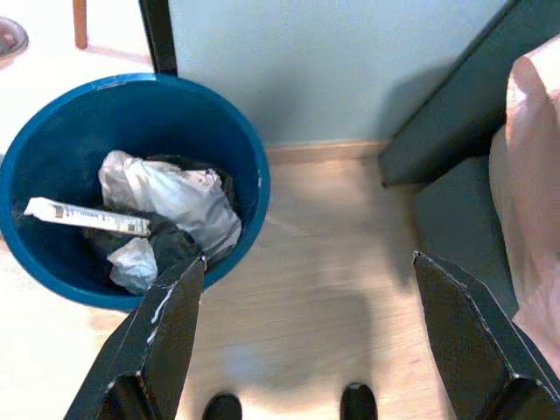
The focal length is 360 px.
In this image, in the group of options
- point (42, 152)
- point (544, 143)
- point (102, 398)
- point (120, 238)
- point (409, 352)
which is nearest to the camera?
point (102, 398)

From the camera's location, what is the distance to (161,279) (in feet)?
0.297

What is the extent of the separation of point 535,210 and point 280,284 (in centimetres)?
45.8

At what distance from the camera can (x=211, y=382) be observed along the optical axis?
0.650 m

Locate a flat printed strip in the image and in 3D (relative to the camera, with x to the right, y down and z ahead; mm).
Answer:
(84, 217), at (-251, 9, 456)

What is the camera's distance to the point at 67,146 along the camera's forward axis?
0.504 metres

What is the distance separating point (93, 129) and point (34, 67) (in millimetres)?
428

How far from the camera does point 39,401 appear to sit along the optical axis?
603mm

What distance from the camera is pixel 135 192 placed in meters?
0.550

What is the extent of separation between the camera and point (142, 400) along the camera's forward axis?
0.068 m

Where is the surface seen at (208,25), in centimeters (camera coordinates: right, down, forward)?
(-8.9, -22.5, 43.5)

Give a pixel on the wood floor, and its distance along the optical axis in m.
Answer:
[332, 289], 0.752 m

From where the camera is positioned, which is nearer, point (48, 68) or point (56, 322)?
point (56, 322)

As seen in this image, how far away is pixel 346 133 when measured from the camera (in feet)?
2.508

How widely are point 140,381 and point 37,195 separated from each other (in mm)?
497

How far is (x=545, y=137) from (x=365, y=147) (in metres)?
0.449

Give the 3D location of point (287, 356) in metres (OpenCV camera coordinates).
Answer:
(0.010, 0.279, 0.686)

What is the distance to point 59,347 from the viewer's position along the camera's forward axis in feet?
2.072

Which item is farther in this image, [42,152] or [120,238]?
[120,238]
